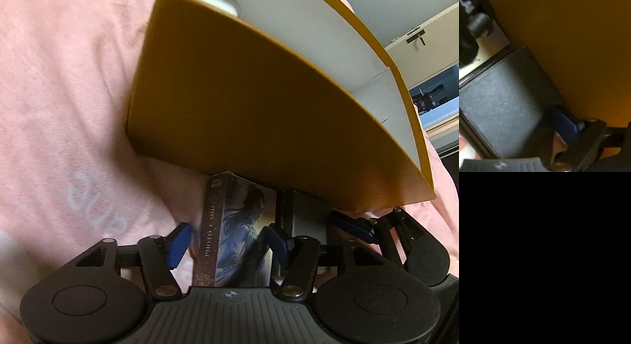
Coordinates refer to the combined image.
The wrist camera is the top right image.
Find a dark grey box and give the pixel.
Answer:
(501, 102)

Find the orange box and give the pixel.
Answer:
(574, 11)

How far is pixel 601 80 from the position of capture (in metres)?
0.14

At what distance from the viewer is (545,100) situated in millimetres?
163

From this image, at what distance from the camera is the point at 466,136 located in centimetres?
13.4

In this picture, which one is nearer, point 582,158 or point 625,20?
point 582,158

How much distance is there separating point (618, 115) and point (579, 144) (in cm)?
7.6

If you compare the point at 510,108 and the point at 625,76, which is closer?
the point at 625,76

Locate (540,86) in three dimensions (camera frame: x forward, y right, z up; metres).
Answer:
(0.161, -0.003, 0.000)

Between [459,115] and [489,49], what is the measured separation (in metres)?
0.06

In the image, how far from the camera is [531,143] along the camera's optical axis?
5.89 inches

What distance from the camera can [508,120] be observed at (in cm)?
14.2

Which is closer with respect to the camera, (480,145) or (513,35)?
(480,145)

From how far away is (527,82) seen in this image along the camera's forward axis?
0.15 meters

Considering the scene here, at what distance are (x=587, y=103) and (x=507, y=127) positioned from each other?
63mm

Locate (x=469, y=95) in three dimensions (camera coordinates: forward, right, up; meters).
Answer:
(0.127, -0.048, -0.007)

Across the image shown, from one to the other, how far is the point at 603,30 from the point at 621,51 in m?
0.02

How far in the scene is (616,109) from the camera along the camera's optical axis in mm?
142

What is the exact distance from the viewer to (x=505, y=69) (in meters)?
0.14
